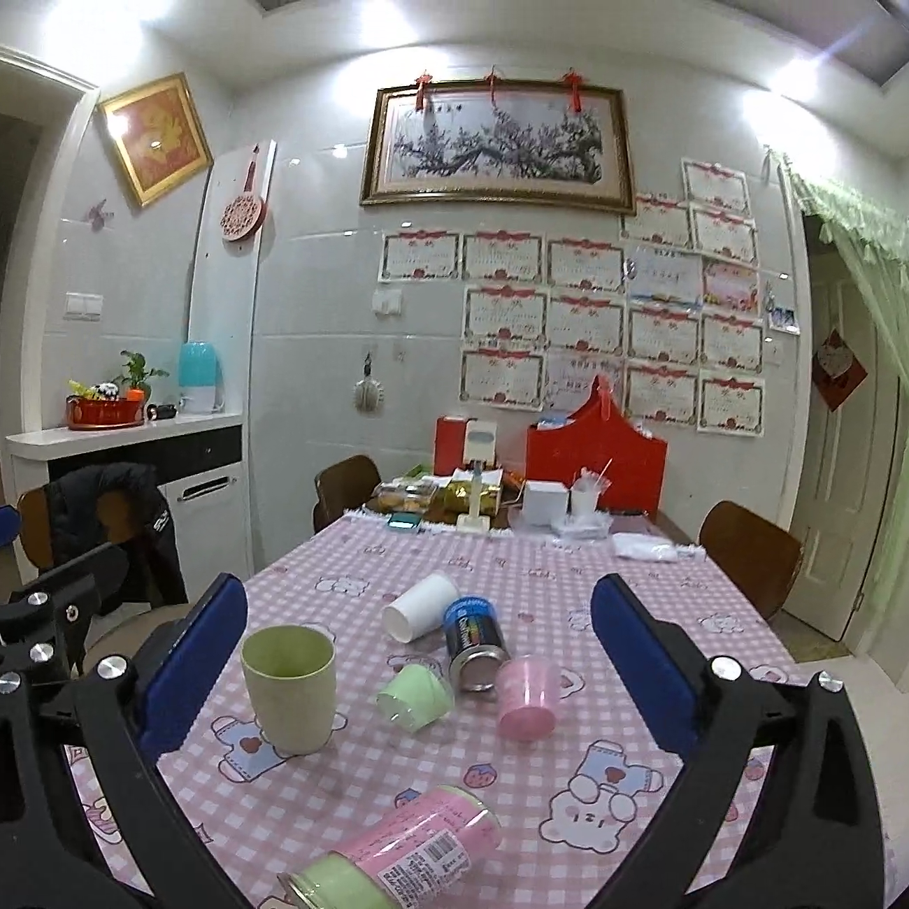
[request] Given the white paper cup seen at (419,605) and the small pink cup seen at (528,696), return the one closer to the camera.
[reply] the small pink cup
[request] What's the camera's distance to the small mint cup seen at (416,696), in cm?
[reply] 34.5 centimetres
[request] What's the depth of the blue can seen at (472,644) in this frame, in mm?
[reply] 412 millimetres
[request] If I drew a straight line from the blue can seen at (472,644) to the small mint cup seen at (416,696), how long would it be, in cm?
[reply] 9.1 centimetres
